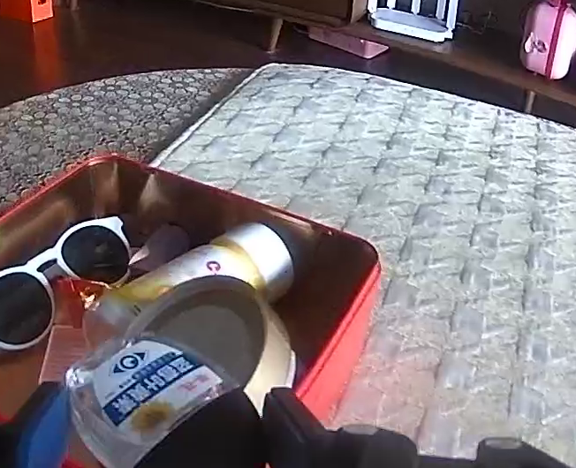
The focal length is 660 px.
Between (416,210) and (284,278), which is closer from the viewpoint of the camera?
(284,278)

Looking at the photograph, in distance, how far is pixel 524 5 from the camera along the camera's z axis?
1.767 meters

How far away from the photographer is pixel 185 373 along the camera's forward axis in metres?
0.134

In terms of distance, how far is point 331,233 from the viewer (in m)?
0.333

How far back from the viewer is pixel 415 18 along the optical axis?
5.905 feet

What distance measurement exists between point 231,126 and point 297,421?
44.5cm

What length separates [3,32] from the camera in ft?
6.716

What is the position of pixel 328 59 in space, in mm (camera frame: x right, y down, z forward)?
(132, -529, 1965)

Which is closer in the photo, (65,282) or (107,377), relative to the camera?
(107,377)

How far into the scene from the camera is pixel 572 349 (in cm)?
36.7

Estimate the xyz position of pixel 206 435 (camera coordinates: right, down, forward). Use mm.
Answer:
(-15, 40, 124)

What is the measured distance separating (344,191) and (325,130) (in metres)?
0.086

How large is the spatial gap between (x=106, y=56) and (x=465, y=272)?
1704 millimetres

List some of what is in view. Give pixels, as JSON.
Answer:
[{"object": "small clear bottle", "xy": [147, 395]}, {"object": "tray", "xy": [350, 280]}]

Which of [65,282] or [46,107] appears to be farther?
[46,107]

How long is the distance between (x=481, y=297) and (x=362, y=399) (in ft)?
0.392

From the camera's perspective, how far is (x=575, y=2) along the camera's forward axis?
1513 millimetres

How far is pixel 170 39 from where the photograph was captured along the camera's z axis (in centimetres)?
200.9
